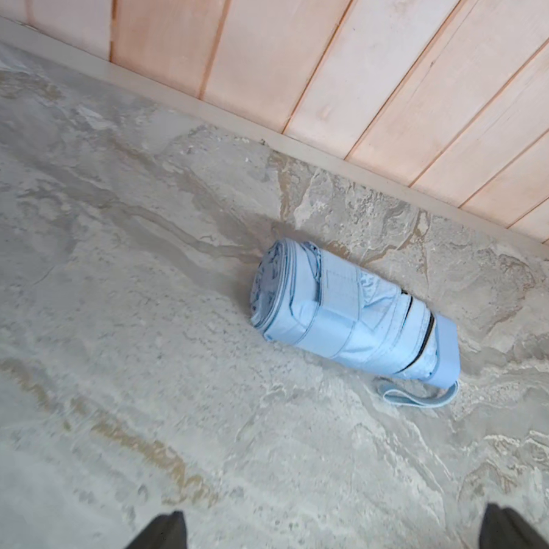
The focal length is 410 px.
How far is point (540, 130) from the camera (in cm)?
36.0
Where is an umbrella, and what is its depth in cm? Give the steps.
Pixel: (351, 321)
Edges: (340, 363), (382, 278)
Span in pixels = √((382 - 340)² + (363 - 278)²) = 95 px
Actual span ≈ 6.0 cm
Depth = focal length × actual span / span in pixels = 410 × 6.0 / 95 = 25.9 cm
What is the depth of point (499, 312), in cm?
38.5
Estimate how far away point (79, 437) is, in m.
0.196
